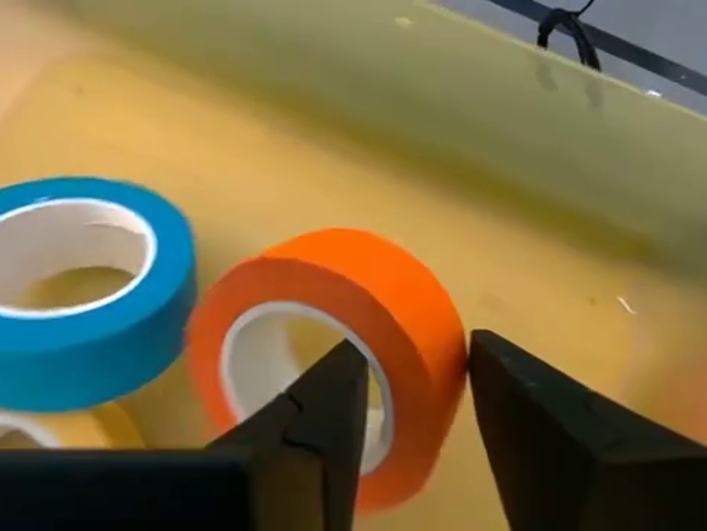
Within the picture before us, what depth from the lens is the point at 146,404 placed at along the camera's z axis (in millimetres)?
143

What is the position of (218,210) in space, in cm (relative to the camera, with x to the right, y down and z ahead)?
(-4.6, -1.9, 16.5)

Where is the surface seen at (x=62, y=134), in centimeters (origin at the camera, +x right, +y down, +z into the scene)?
(-10.1, -4.5, 16.9)

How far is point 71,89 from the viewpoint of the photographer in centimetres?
17.5

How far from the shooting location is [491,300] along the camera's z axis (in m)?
0.164

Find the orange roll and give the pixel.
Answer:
[326,347]

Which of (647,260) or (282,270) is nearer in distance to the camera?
(282,270)

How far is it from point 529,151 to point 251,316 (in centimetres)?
9.5

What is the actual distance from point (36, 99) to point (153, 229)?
8.8 cm

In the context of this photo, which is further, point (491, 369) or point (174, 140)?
point (174, 140)

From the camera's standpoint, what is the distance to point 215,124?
173 millimetres

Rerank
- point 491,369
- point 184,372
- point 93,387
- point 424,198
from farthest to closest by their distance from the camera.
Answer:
point 424,198 → point 184,372 → point 93,387 → point 491,369

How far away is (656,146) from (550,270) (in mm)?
57

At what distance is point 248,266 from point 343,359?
2.7cm

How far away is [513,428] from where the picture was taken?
80 mm

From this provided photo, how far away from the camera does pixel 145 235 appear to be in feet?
0.421

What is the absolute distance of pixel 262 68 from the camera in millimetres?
155

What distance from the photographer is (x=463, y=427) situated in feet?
0.491
